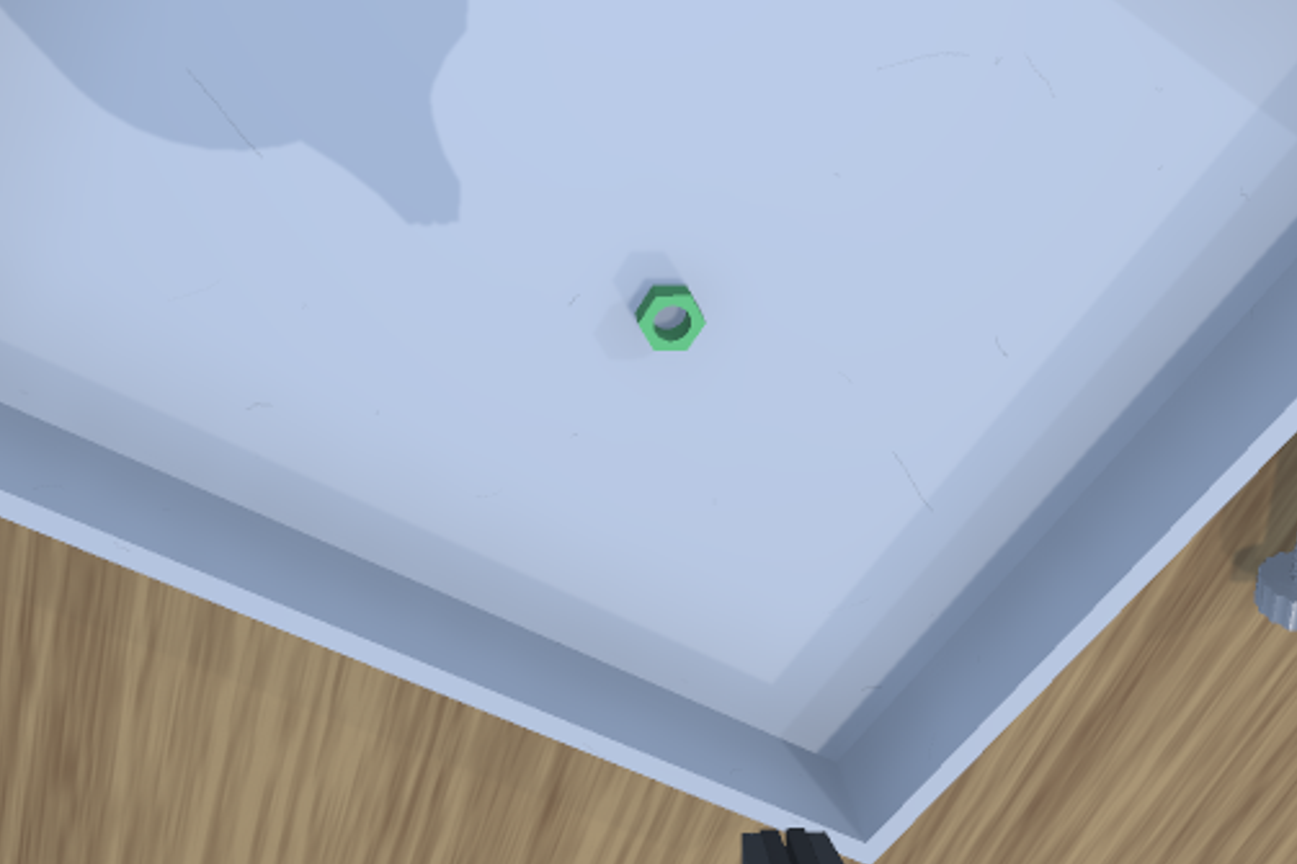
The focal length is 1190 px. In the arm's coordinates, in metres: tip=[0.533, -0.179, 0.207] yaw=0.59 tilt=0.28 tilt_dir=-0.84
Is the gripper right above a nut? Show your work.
Nut: pixel (676, 333)
Spot straight below the gripper: (637, 343)
Gap right in the image ≈ 0.009 m
Gap up in the image ≈ 0.004 m
Image right, in the arm's axes = (cos(yaw), sin(yaw)) = (cos(0.59), sin(0.59)) = (0.831, 0.556)
Image up, in the arm's axes = (-sin(yaw), cos(yaw)) = (-0.556, 0.831)
Move = gap right × image right + gap up × image up = 0.009 × (0.831, 0.556) + 0.004 × (-0.556, 0.831) = (0.005, 0.008) m
New position = tip + move = (0.533, -0.179) + (0.005, 0.008) = (0.538, -0.171) m
Length of the move = √(0.005² + 0.008²) = 0.009 m
Lined up (within 0.02 m)? 0.009 < 0.02, so yes
